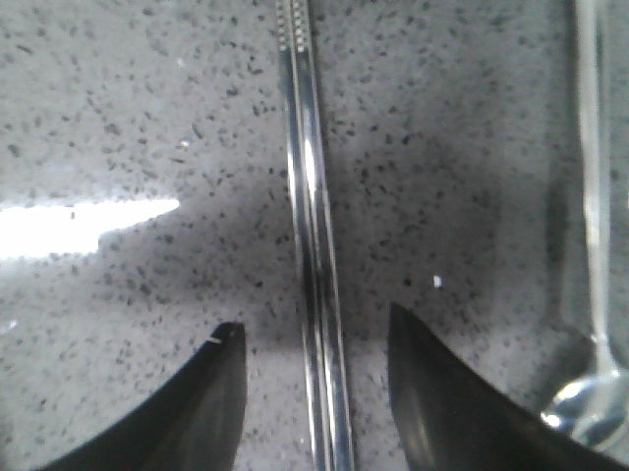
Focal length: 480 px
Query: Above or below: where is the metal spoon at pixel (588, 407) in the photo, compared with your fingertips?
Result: below
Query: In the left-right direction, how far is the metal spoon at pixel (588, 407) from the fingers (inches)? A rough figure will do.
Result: right 3 in
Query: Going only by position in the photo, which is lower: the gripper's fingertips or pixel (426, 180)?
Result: the gripper's fingertips
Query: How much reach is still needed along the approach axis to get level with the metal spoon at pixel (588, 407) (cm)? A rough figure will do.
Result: 3 cm
